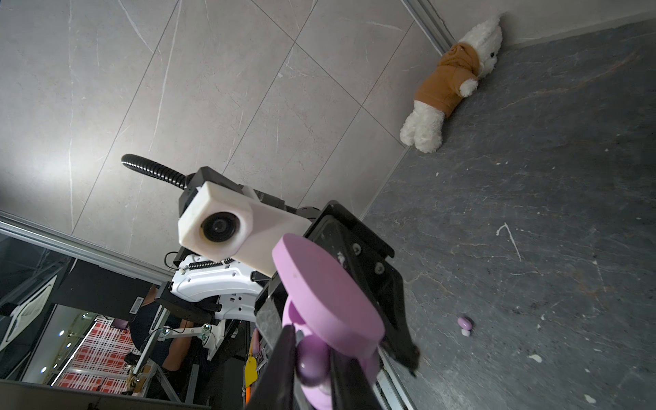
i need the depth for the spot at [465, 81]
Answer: 53.2 cm.
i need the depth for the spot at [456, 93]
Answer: 57.5 cm.
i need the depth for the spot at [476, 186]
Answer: 47.9 cm.
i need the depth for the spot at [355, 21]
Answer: 62.6 cm.
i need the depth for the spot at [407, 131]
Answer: 69.6 cm.
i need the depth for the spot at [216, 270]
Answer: 33.0 cm.
